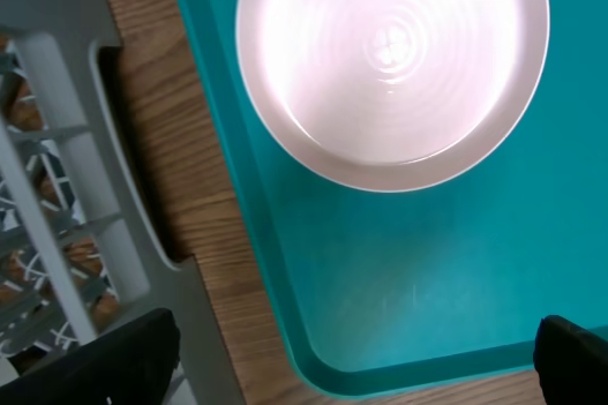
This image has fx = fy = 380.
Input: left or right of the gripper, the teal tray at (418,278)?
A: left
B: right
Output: B
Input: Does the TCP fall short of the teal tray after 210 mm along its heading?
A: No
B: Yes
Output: A
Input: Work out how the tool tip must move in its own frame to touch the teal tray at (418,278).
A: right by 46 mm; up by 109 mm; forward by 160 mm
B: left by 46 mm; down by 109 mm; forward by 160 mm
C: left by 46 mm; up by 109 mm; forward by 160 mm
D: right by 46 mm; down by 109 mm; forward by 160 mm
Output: D
